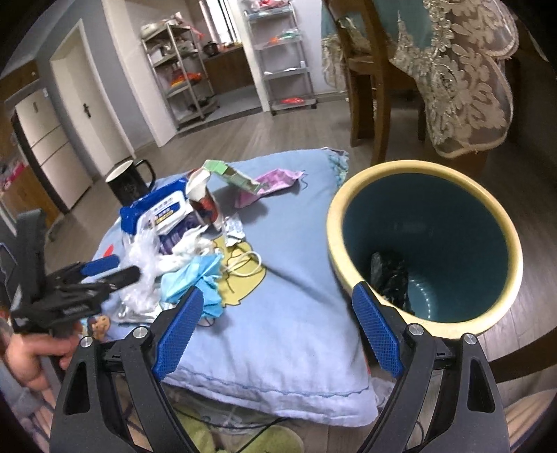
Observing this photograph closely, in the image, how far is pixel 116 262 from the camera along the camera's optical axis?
228 millimetres

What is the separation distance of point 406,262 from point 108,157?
3.236 meters

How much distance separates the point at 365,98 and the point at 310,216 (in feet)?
2.445

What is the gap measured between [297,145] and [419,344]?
1.032m

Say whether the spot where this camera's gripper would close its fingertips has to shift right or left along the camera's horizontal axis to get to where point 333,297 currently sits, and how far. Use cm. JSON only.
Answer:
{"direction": "right", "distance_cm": 5.1}

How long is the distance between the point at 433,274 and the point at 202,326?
0.421 m

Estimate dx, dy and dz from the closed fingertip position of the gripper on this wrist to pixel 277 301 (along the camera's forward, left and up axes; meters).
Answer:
(0.083, 0.002, -0.037)

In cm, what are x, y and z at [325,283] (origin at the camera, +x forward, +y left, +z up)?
(20.9, -4.7, -5.3)

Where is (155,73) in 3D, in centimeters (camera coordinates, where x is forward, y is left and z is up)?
(152.6, 131.2, 165.6)

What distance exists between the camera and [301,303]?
0.204 m

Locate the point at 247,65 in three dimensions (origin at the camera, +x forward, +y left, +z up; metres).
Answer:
(2.587, 0.488, 2.561)

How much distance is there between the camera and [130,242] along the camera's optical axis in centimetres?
26.8

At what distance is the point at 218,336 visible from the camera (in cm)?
19.7

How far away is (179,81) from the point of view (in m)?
1.709

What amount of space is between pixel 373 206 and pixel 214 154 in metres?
1.104

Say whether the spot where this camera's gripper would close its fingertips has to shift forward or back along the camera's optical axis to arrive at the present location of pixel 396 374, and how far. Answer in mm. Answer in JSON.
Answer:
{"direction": "back", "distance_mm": 75}

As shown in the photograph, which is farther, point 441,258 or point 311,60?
point 311,60

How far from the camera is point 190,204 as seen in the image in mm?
293

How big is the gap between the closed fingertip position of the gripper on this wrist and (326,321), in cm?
8.5

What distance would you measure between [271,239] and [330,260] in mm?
82

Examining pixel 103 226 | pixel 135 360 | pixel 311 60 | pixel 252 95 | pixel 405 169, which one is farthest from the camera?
pixel 252 95

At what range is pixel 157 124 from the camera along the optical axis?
5.658ft

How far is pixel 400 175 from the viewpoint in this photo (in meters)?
0.274

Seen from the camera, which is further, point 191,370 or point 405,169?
point 405,169

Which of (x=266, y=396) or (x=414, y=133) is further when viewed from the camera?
(x=414, y=133)

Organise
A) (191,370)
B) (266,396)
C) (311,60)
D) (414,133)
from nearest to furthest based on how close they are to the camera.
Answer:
(266,396) < (191,370) < (414,133) < (311,60)

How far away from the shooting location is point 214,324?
20.7 centimetres
